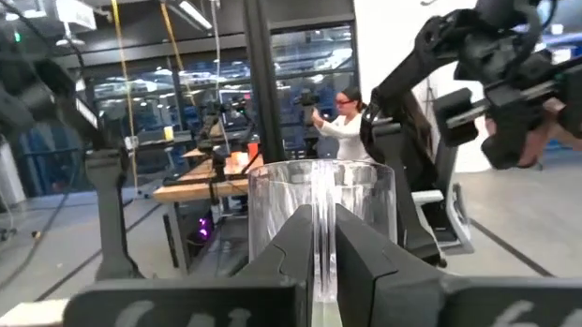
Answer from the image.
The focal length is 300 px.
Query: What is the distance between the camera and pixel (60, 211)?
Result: 4.42 m or so.
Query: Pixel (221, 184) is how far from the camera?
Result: That's 1.90 m.
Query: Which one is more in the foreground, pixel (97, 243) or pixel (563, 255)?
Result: Pixel (563, 255) is closer to the camera.
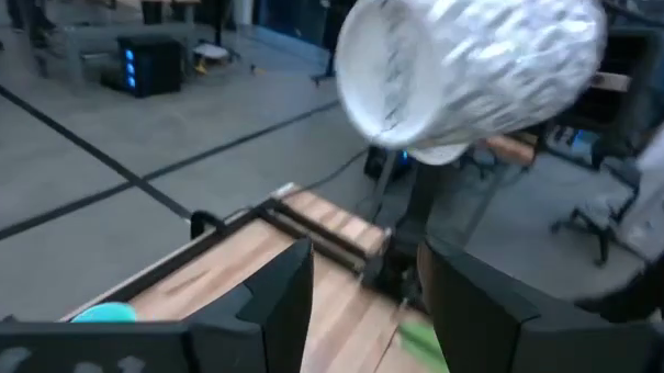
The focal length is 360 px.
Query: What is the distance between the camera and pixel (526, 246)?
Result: 2.47 m or so.
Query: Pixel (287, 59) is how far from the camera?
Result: That's 4.96 m.
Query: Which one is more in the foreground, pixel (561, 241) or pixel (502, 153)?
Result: Pixel (502, 153) is closer to the camera.
